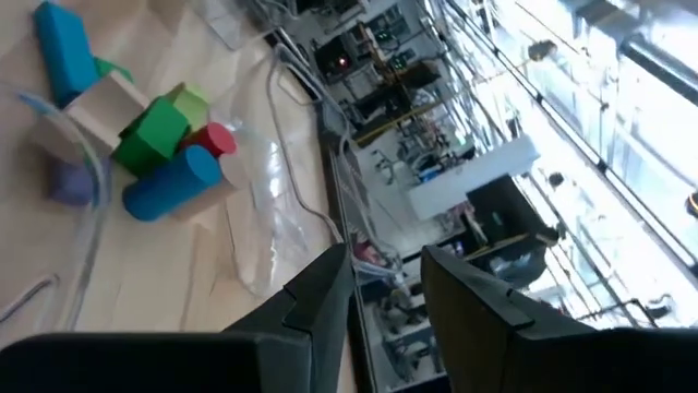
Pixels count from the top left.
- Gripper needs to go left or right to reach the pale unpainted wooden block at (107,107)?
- Left.
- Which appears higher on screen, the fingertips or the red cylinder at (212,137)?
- The red cylinder at (212,137).
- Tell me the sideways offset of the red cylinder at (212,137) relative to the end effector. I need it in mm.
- Left by 120 mm.
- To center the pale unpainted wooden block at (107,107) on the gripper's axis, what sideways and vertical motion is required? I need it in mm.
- Left by 170 mm / up by 32 mm.
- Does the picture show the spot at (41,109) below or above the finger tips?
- Above.
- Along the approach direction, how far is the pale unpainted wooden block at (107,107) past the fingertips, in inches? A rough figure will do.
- 5 in.
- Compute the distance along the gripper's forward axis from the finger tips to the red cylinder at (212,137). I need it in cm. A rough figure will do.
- 17 cm.
